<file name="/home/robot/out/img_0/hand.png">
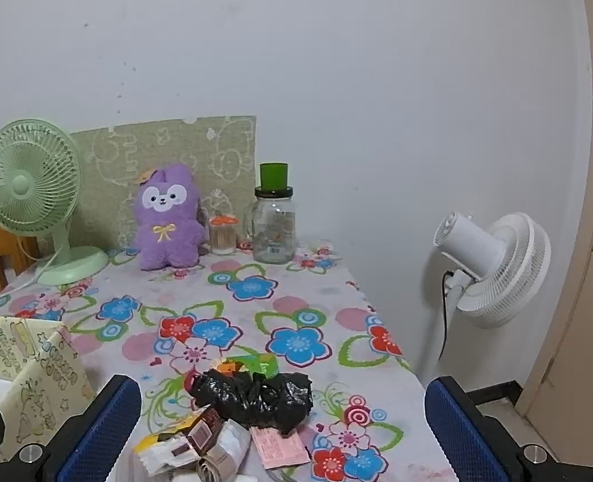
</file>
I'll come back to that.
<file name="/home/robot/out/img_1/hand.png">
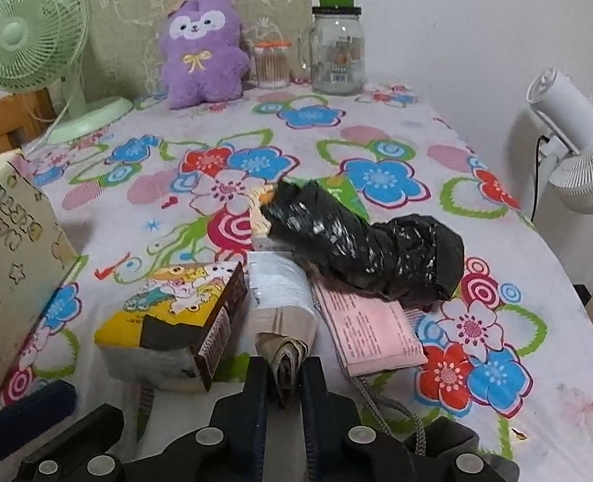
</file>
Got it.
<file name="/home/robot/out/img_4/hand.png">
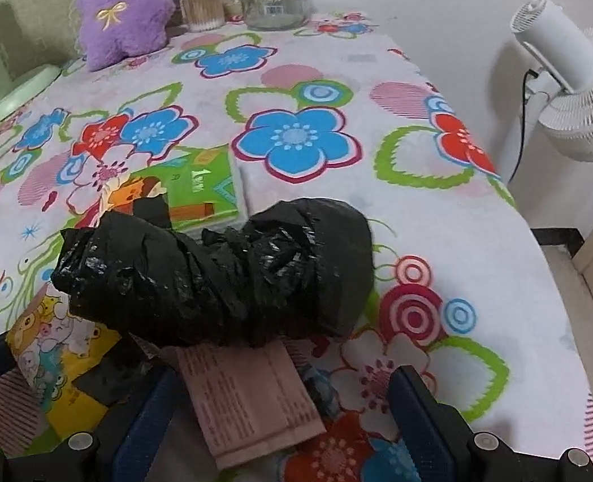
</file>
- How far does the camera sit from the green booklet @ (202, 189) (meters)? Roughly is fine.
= 0.15
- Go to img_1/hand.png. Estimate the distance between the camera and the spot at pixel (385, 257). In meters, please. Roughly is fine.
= 0.16
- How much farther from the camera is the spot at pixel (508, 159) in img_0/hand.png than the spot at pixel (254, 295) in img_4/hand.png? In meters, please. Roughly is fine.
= 0.72
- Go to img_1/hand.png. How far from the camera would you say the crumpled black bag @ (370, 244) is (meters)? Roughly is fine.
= 0.16
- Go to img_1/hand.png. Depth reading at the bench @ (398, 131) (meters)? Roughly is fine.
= 0.38
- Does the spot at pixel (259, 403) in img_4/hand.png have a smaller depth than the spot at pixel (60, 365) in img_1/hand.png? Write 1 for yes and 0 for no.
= 1
